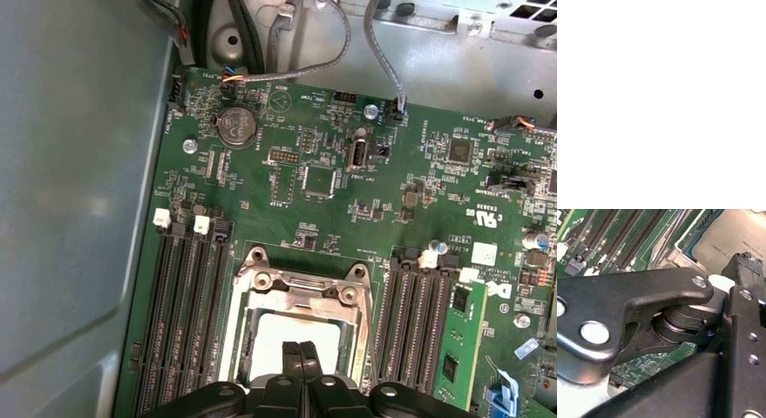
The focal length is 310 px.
Input: Distance from the spot at (760, 372) to the spot at (605, 284)? [meters]
Output: about 0.049 m
Input: Does the spot at (605, 284) sit beyond the 0.06 m mark from the camera? Answer yes or no.
Output: yes
Input: How far is the spot at (756, 414) from me, looking through this camera? [meters]
Output: about 0.066 m
Input: Please estimate how far the spot at (566, 297) lies from the spot at (756, 414). [meters]
Output: about 0.052 m
Input: In this picture, how far from the camera is the spot at (644, 301)? [meters]
Output: about 0.092 m
Input: Distance of the spot at (758, 288) from the lens? [meters]
Output: about 0.129 m
Input: From this vantage point, how far off is the spot at (566, 297)? [meters]
Output: about 0.081 m
